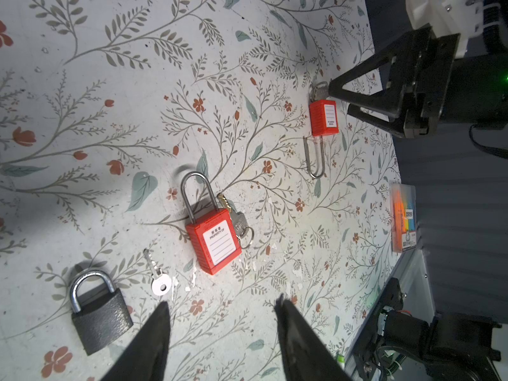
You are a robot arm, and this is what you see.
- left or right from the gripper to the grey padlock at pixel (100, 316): Left.
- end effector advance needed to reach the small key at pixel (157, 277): 7.2 centimetres.
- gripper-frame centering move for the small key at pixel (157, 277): Left 5.5 centimetres, then down 5.6 centimetres.
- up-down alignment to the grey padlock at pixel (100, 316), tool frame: Down 5.2 centimetres.
